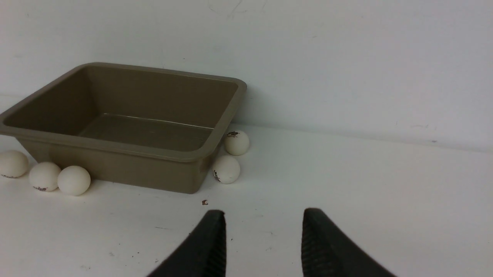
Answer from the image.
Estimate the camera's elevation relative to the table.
The camera is at 0.341 meters.

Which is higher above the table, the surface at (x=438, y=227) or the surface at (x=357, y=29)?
It's the surface at (x=357, y=29).

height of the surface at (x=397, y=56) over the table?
Its height is 0.146 meters.

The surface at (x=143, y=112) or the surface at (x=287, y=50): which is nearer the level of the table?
The surface at (x=143, y=112) is lower.

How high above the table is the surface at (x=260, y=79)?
Its height is 0.089 meters.

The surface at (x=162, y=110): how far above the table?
It's 0.027 meters up.

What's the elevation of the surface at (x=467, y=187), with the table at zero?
Its height is 0.000 meters.

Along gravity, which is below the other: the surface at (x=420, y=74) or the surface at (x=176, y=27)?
The surface at (x=420, y=74) is lower.

